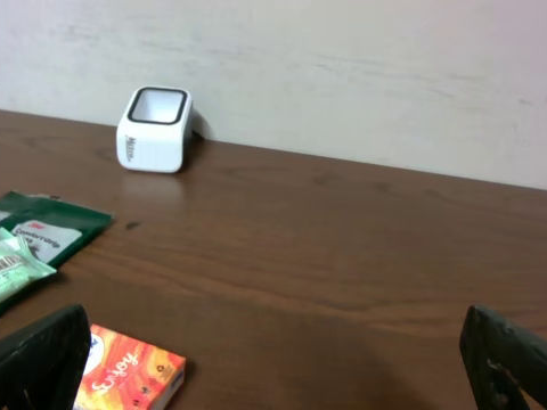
(1) Work out how far point x=15, y=123 is from the camera's viewpoint. Round it. Tell me briefly.
Solution: 60 centimeters, roughly.
(2) Looking at this photo, what's the depth of point x=382, y=146? Round it. Tell me briefly.
Solution: Point x=382, y=146 sits about 59 centimeters away.
(3) Estimate the distance from the camera to point x=533, y=178. Round it. Tell me briefly.
Solution: 58 centimeters or so.
(4) Depth of point x=266, y=60 from the viewer? Round it. Tell me briefly.
Solution: Roughly 55 centimeters from the viewpoint.
(5) Which lies at a shorter distance from the camera: point x=505, y=41 or point x=424, y=287? Tell me briefly.
Solution: Point x=424, y=287, by the look of it.
(6) Any idea how far point x=533, y=178 is from point x=424, y=287? Round it. Tell me briefly.
Solution: Best guess: 36 centimeters.
(7) Camera-to-point x=513, y=267 range? Round it. Tell me briefly.
Solution: 41 centimeters from the camera.
